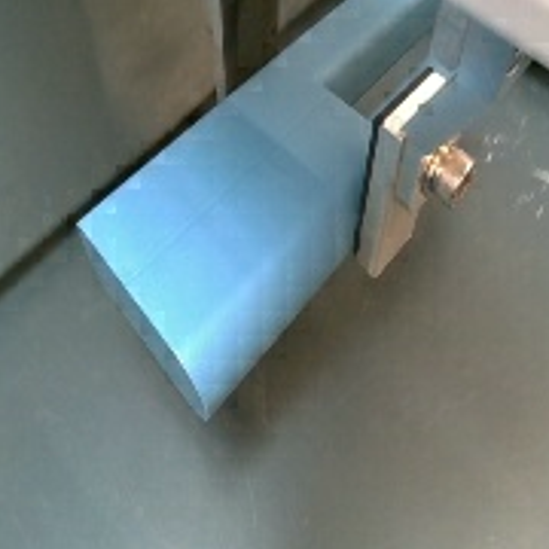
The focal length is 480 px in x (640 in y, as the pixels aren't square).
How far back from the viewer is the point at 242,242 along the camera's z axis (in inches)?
5.06

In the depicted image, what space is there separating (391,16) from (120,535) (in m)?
0.17

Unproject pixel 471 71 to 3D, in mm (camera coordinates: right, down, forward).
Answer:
(45, -35, 107)

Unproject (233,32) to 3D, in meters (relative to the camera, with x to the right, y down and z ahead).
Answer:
(-0.013, -0.058, 0.152)

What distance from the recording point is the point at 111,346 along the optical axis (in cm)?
17.2

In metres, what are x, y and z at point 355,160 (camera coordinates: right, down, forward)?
(0.024, -0.026, 0.143)

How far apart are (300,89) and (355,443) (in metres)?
0.09

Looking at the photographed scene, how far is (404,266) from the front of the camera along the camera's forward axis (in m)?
0.18

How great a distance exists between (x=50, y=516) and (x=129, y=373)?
1.60 inches

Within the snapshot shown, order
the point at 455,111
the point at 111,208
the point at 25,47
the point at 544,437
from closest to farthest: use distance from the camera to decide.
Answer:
the point at 455,111
the point at 111,208
the point at 544,437
the point at 25,47

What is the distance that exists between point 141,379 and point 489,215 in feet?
0.47

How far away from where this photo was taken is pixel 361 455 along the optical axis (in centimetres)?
15.3

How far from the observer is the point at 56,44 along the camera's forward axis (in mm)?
182

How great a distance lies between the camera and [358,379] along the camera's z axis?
0.16 meters

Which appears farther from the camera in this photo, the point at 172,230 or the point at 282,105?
the point at 282,105

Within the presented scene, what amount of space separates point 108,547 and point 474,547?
0.11m

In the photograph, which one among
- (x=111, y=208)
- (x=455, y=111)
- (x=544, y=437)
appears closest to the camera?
(x=455, y=111)

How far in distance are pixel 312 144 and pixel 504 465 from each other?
0.318ft

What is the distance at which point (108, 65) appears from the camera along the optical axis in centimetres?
19.2

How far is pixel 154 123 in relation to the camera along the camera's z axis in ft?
0.67

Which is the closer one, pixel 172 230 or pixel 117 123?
pixel 172 230

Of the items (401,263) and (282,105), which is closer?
(282,105)

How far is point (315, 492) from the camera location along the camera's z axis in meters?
0.15
